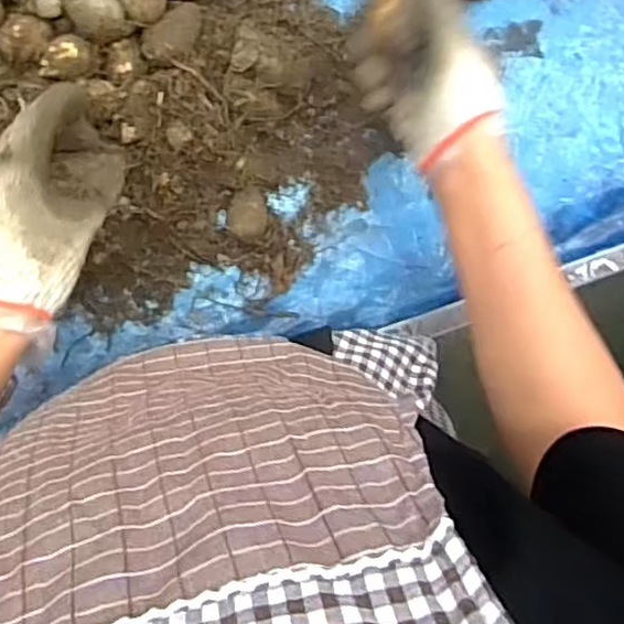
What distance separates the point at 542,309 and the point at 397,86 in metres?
0.185

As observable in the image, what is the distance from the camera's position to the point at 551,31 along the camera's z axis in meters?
0.587

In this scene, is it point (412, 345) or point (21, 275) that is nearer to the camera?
point (21, 275)

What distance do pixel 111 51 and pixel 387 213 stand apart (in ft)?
0.866

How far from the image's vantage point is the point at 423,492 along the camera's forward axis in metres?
0.283

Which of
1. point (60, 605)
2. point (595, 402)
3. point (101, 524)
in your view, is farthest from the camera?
point (595, 402)

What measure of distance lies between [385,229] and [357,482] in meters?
0.332

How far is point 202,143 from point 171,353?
19.2 centimetres

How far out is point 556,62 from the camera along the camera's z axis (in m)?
0.589

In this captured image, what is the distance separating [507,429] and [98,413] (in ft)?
0.860

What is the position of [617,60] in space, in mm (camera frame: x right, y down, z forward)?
(255, -215, 599)

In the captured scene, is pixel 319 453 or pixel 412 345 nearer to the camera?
pixel 319 453

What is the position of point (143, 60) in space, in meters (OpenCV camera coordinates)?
(-0.134, -0.202, 0.514)

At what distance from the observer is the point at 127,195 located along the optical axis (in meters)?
0.536

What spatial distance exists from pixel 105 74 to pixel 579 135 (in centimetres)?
39.7

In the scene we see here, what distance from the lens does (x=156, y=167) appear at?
1.727 ft

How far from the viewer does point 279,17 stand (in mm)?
546

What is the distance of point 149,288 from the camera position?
1.827ft

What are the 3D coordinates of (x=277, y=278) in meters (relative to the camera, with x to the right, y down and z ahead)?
(-0.030, -0.029, 0.562)

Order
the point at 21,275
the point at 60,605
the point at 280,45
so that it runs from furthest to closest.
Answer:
the point at 280,45, the point at 21,275, the point at 60,605

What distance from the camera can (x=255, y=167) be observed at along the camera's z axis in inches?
21.33

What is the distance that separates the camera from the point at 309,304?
568mm

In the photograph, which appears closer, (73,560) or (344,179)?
(73,560)
